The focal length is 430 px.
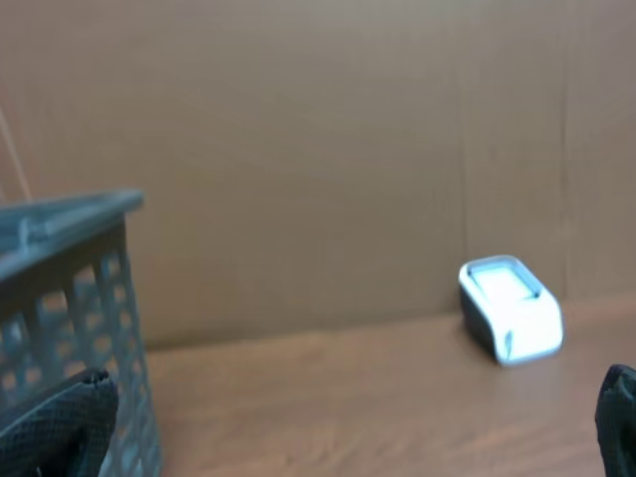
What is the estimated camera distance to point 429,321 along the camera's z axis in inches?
25.08

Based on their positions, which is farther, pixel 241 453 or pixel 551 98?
pixel 551 98

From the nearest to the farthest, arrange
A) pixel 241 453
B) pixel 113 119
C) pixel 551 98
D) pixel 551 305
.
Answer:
pixel 241 453 → pixel 551 305 → pixel 551 98 → pixel 113 119

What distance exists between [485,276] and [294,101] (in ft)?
1.15

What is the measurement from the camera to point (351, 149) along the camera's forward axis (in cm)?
60.2

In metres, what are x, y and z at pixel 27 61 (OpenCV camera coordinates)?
(-0.403, -0.246, 0.620)

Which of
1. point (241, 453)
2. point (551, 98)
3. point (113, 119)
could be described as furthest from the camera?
point (113, 119)

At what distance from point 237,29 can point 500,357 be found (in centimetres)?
53.4

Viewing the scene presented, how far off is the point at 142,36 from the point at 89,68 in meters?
0.09

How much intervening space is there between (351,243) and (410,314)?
147 millimetres

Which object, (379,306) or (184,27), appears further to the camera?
(379,306)

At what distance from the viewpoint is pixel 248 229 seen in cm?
65.4

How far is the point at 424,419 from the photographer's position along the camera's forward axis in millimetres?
439

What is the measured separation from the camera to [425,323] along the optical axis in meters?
0.63

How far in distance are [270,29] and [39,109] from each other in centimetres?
35.4

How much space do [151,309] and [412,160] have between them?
18.54 inches

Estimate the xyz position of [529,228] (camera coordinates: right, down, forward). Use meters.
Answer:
(0.309, -0.015, 0.610)

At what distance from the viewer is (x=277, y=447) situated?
44.2 centimetres

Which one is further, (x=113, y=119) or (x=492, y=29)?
(x=113, y=119)

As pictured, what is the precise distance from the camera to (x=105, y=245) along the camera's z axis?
1.021ft

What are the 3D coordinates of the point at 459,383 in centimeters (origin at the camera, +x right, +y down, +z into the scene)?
(16.3, 16.8, 48.6)

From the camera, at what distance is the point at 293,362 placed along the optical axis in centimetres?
59.5

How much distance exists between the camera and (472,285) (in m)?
0.54
